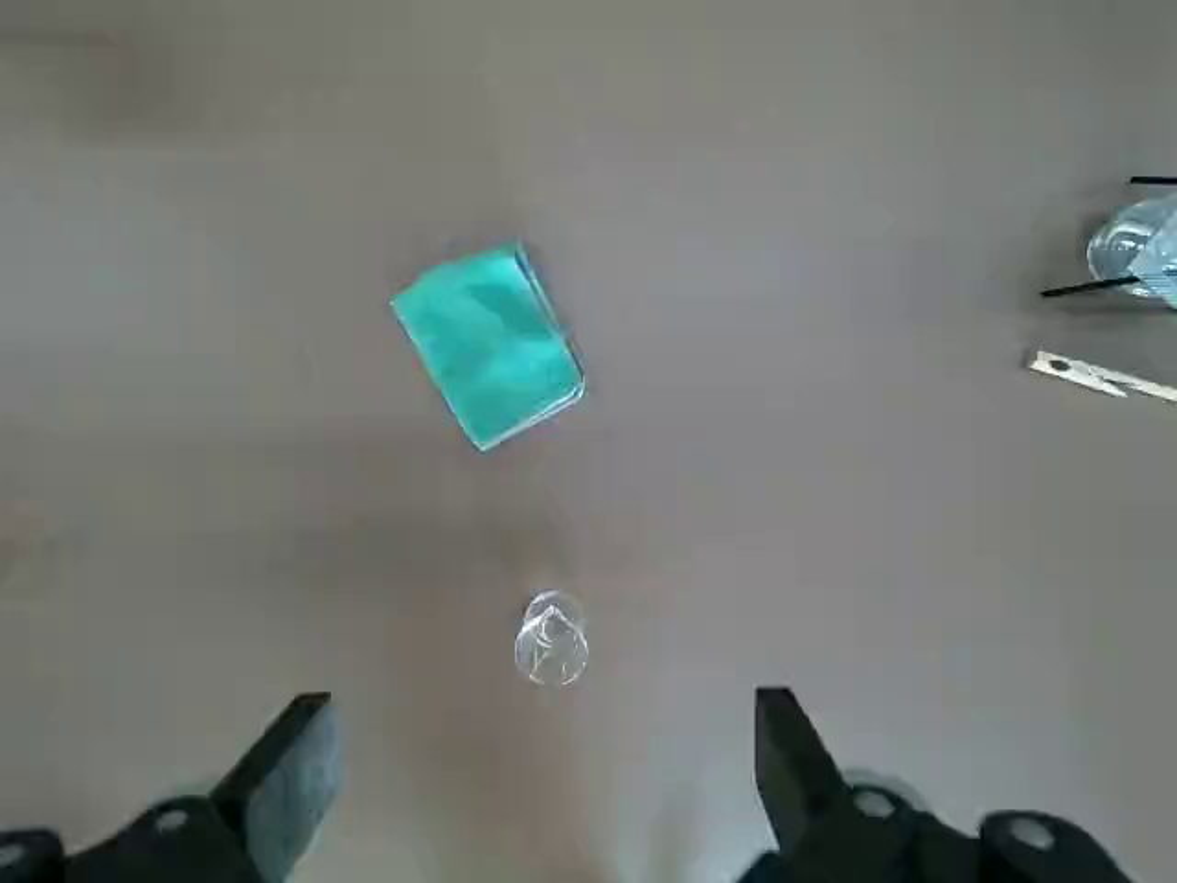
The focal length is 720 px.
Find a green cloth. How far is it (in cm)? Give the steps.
Pixel: (488, 348)
Edge pixels: (449, 262), (536, 422)
Size in pixels = √((536 − 449)² + (422 − 262)²) = 182 px
Real size ≈ 14.8 cm
Depth = focal length × real size / size in pixels = 720 × 14.8 / 182 = 58.5 cm
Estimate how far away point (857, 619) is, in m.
0.651
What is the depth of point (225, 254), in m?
0.591
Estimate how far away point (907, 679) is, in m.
0.661
